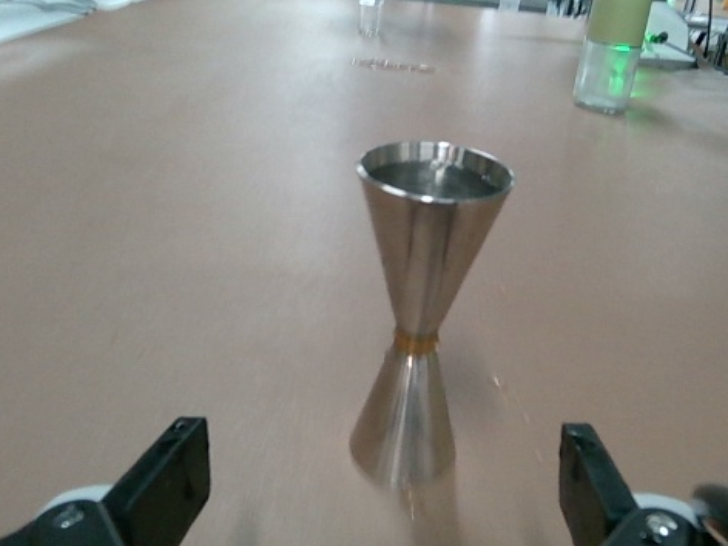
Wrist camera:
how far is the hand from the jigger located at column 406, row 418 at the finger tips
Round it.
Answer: 6 cm
